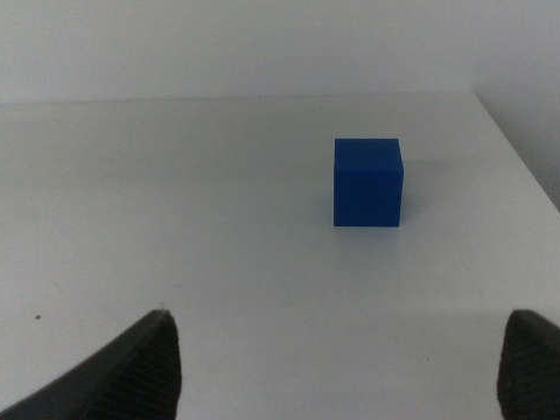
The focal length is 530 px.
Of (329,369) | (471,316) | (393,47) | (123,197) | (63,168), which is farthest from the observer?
(393,47)

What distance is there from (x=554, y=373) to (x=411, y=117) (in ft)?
1.58

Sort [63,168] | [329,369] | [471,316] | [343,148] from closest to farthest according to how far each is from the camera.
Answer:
[329,369] < [471,316] < [343,148] < [63,168]

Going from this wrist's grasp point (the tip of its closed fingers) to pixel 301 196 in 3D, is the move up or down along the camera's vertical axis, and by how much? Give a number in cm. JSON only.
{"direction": "up", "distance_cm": 4.4}

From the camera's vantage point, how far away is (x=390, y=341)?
0.30m

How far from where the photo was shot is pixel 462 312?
1.029ft

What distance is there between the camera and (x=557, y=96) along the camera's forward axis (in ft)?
1.97

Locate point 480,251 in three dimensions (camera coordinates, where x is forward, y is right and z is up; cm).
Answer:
(36.0, 13.9, -2.9)

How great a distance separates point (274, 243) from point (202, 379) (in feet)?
0.40

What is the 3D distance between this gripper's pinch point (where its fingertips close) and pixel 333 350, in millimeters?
184

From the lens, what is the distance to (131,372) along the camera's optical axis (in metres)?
0.09

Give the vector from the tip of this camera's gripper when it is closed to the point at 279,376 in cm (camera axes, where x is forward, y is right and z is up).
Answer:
(16.5, -1.3, -5.7)

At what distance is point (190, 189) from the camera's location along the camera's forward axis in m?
0.45

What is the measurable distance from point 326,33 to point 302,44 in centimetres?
2.8

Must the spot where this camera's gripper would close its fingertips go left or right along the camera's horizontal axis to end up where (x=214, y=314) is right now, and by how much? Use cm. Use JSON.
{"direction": "left", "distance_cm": 5.3}

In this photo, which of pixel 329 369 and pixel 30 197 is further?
pixel 30 197

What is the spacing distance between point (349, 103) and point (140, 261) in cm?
31.6

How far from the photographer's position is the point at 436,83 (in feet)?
1.96

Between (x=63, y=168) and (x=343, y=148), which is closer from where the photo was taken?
(x=343, y=148)

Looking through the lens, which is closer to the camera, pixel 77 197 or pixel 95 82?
pixel 77 197

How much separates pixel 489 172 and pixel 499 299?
0.16 metres

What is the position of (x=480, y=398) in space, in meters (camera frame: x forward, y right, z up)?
(0.264, 0.101, -0.096)

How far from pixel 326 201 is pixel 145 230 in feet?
0.47

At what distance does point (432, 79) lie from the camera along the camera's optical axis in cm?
59.4

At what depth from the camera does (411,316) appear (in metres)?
0.31

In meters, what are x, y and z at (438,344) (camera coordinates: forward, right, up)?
(0.294, 0.089, -0.076)

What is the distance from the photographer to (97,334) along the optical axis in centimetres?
31.7
